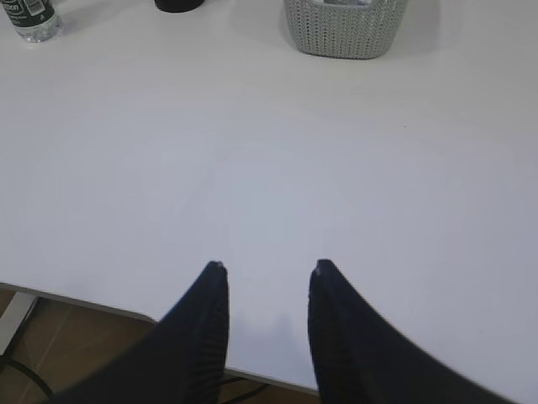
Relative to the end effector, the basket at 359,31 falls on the right.
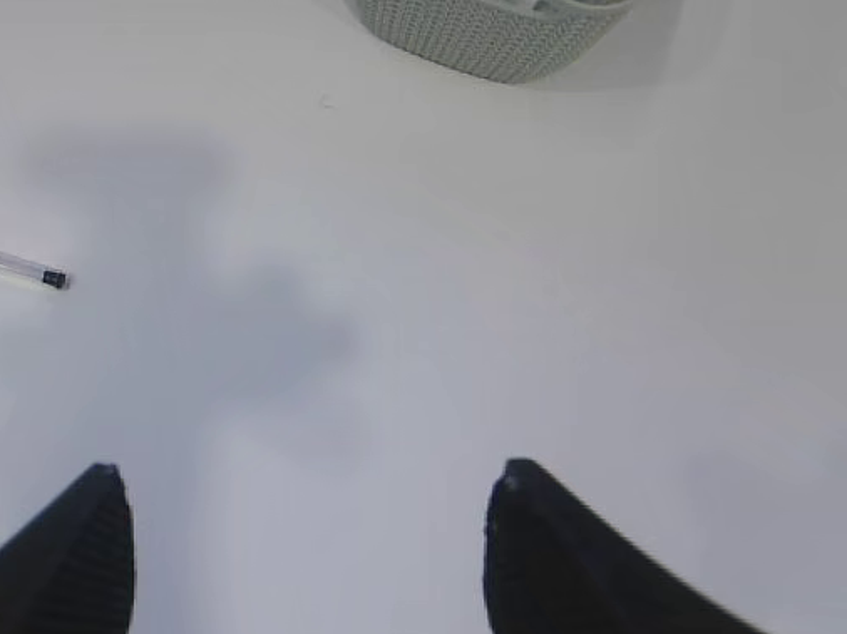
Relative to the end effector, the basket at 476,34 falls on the right.
